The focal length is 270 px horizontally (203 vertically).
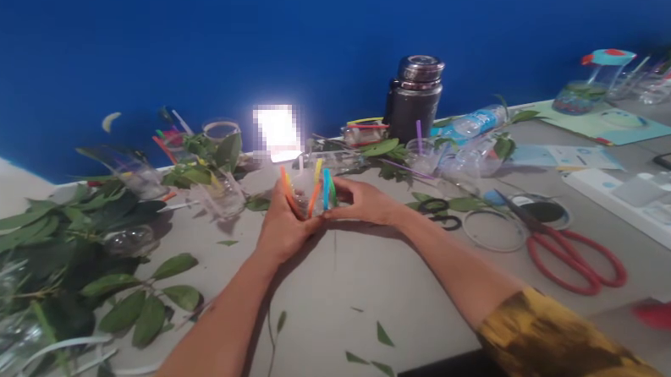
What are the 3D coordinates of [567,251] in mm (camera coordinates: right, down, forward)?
(327, 112, 425)

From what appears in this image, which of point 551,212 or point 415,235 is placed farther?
point 551,212

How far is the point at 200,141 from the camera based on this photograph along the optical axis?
0.42 meters

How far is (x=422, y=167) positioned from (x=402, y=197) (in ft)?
0.34

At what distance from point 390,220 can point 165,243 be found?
1.210ft

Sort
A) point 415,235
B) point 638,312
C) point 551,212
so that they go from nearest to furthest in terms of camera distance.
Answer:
point 415,235 → point 551,212 → point 638,312

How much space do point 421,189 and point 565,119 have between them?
1.557 feet

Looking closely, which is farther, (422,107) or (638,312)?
(638,312)

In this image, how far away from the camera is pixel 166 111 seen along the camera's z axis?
0.44 metres

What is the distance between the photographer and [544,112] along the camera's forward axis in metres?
0.67

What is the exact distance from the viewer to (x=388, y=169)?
1.738 feet

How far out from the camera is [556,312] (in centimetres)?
31.3

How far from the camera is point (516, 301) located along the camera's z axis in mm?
324

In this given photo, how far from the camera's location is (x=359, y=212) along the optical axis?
1.357 ft

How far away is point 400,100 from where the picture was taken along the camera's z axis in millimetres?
430

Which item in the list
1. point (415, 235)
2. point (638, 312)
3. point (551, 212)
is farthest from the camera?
point (638, 312)

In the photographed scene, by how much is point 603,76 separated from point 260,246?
0.84 m

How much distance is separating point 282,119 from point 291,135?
0.05 metres

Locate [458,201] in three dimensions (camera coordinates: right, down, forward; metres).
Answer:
(0.213, 0.025, 0.490)

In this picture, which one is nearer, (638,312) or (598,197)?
(598,197)

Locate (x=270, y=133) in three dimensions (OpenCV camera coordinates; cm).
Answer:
(-13.4, -15.2, 52.8)

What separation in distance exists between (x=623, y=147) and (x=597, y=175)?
0.610 feet

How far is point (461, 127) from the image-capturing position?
594 millimetres
